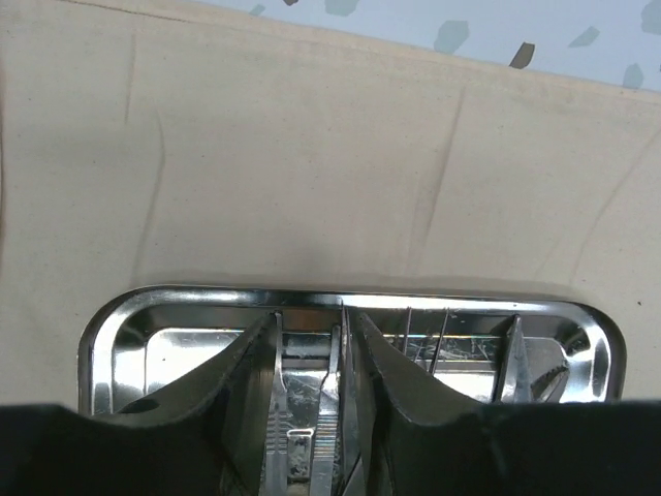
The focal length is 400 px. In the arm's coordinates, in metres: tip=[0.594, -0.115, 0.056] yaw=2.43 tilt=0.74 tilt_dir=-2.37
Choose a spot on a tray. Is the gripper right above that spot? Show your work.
Tray: pixel (114, 331)
Spot straight below the gripper: (312, 298)
Offset right in the picture ~ -0.085 m
Offset up in the picture ~ -0.012 m
Picture right, in the arm's axes = (cos(yaw), sin(yaw)) = (cos(2.43), sin(2.43)) = (-0.757, 0.653)
Picture up, in the arm's axes = (-sin(yaw), cos(yaw)) = (-0.653, -0.757)
Move = offset right * picture right + offset up * picture up = -0.085 * (-0.757, 0.653) + (-0.012) * (-0.653, -0.757) = (0.072, -0.046) m
Goal = tip + move = (0.594, -0.115) + (0.072, -0.046) = (0.666, -0.161) m
Distance to move = sqrt(0.072**2 + (-0.046)**2) = 0.085 m
Lined up (within 0.02 m)? 0.085 >= 0.02, so no
